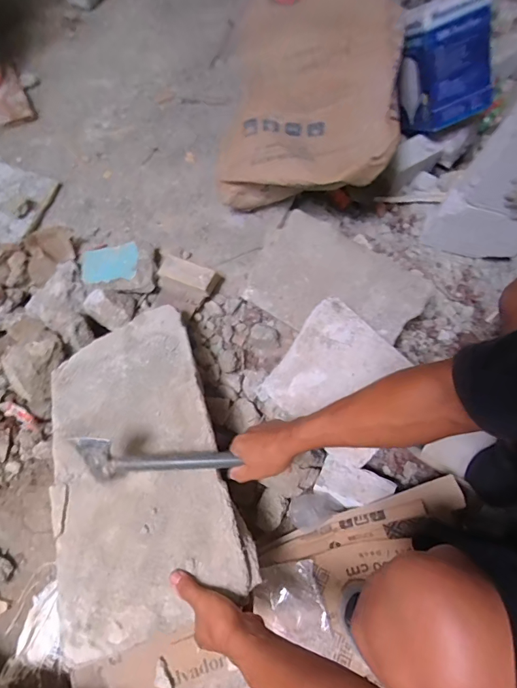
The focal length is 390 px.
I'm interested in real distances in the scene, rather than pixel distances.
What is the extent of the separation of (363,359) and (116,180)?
2.449 feet

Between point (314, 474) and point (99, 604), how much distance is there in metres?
0.36

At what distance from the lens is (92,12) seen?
1185 mm

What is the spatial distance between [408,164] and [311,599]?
0.93 m

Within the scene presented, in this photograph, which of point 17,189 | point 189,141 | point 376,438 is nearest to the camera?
point 376,438

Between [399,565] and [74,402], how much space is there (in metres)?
0.56

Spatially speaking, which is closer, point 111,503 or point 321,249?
point 111,503

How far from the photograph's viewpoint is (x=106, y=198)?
94.4 cm

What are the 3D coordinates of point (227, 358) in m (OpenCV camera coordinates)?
(-0.063, 0.031, 0.786)

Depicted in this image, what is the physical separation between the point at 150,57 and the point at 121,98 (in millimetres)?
207

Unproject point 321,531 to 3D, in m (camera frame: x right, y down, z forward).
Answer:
(0.104, 0.312, 0.641)

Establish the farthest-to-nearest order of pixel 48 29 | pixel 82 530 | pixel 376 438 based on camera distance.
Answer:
pixel 48 29 → pixel 82 530 → pixel 376 438

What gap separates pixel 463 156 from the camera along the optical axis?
3.271 ft

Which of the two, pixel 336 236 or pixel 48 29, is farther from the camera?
pixel 48 29

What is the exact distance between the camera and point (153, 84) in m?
1.10

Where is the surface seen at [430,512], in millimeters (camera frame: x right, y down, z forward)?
(258, 254, 579)

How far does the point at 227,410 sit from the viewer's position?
0.75 meters

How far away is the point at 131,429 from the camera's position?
0.63 metres

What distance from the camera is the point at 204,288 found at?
2.594 feet

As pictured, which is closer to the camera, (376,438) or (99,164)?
(376,438)

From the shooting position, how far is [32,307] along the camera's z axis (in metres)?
0.83

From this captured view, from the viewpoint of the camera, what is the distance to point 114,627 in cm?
49.1

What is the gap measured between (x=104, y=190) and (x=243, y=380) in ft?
1.91
